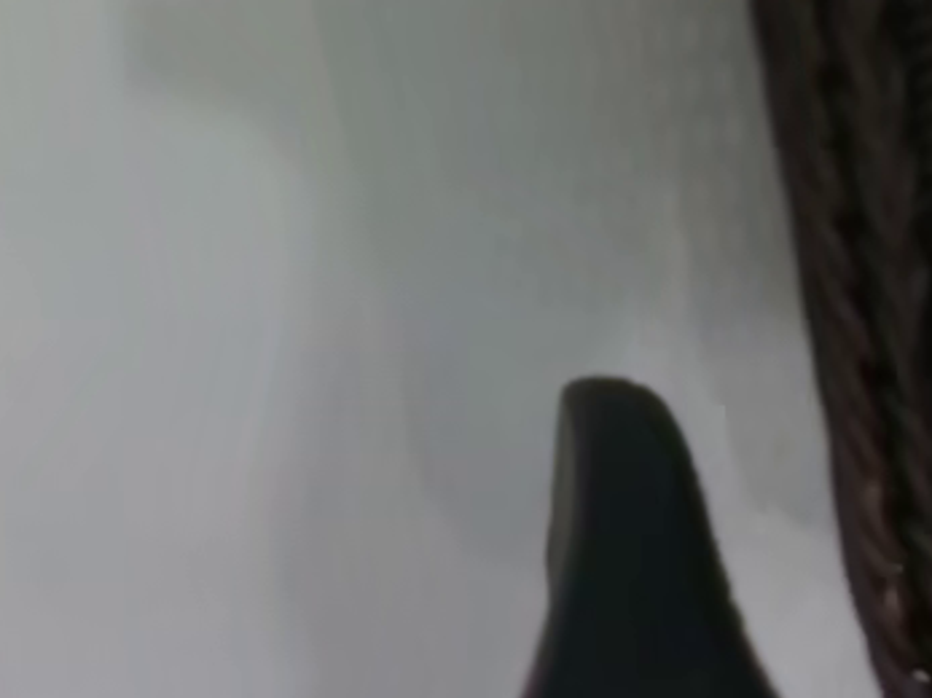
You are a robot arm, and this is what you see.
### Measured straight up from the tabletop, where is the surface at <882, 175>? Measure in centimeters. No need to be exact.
10 cm

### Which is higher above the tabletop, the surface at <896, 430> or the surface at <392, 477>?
The surface at <896, 430>

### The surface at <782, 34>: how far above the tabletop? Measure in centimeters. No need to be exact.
10 cm

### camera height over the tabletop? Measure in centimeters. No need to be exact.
35 cm

